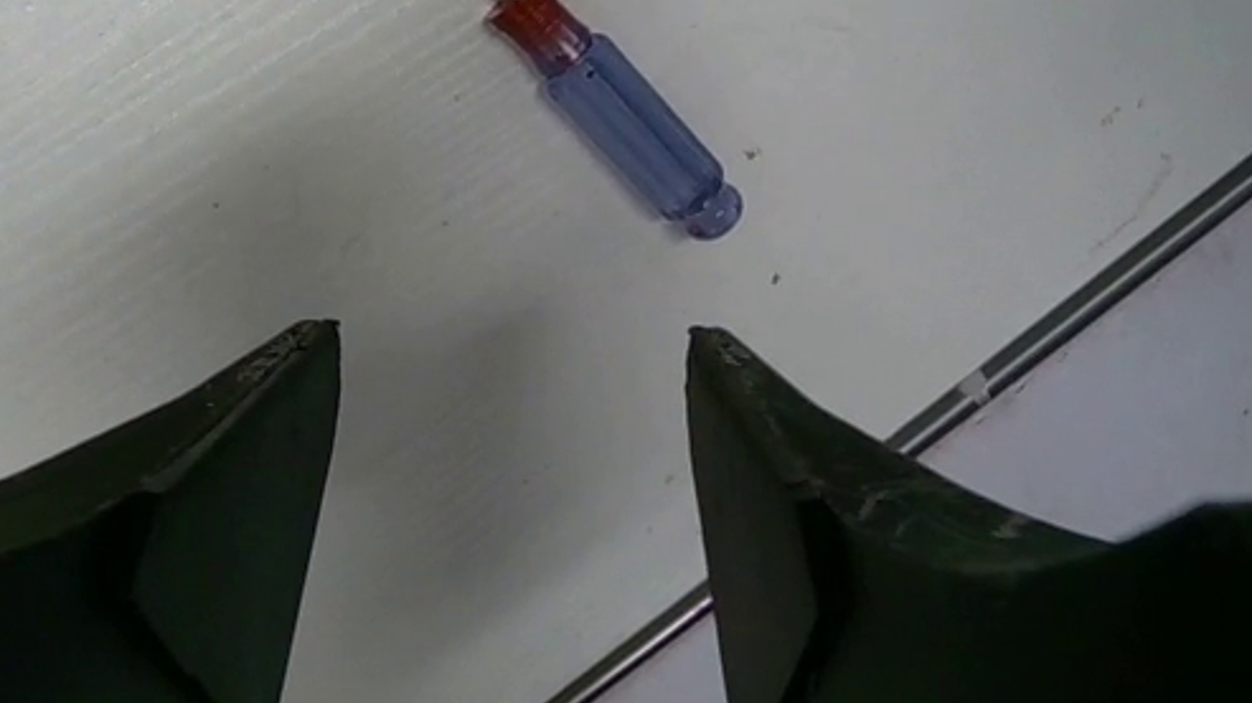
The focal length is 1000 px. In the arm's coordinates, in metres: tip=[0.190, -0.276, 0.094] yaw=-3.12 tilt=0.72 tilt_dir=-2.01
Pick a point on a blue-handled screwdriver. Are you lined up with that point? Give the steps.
Blue-handled screwdriver: at (590, 79)
Spot straight below the gripper: (396, 227)
Gap right in the picture ≈ 0.040 m
Gap up in the picture ≈ 0.032 m
Picture right, in the arm's axes = (cos(yaw), sin(yaw)) = (cos(-3.12), sin(-3.12)) = (-1.000, -0.022)
Picture up, in the arm's axes = (-sin(yaw), cos(yaw)) = (0.022, -1.000)
Move = gap right × picture right + gap up × picture up = 0.040 × (-1.000, -0.022) + 0.032 × (0.022, -1.000) = (-0.039, -0.033) m
Goal = tip + move = (0.190, -0.276) + (-0.039, -0.033) = (0.151, -0.309) m
Length of the move = √((-0.039)² + (-0.033)²) = 0.051 m
Lined up (within 0.02 m)? 0.051 ≥ 0.02, so no
